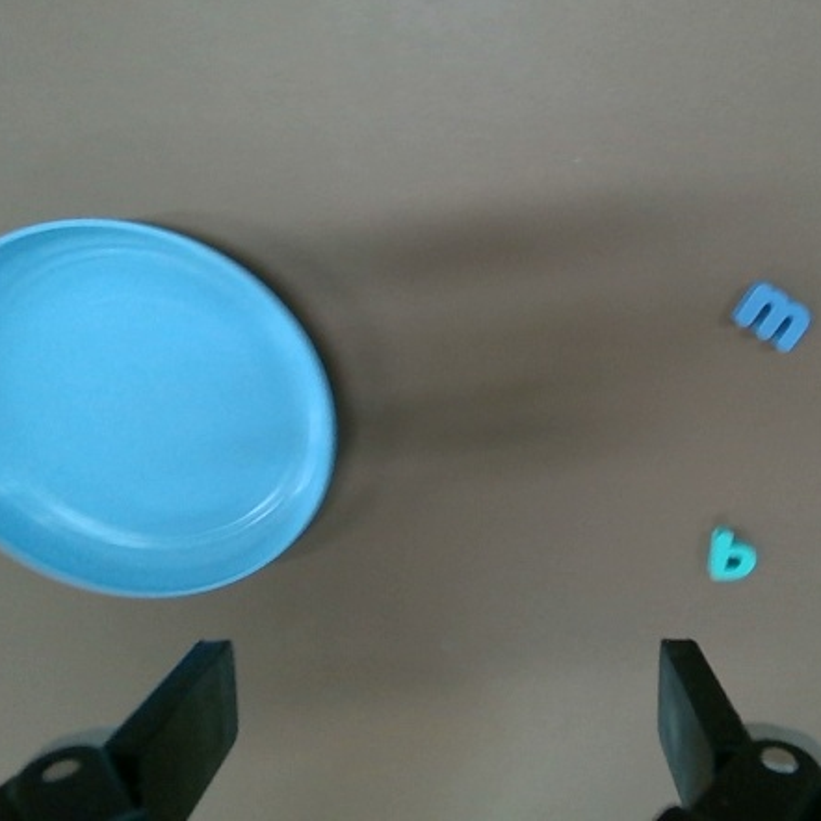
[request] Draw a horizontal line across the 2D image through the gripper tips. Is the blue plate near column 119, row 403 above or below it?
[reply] Above
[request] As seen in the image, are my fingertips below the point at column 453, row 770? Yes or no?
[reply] No
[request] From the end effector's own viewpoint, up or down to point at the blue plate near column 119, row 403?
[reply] up
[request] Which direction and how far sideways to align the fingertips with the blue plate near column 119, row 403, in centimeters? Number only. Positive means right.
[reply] -18.0
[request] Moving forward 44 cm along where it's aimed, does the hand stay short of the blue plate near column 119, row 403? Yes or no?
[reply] No
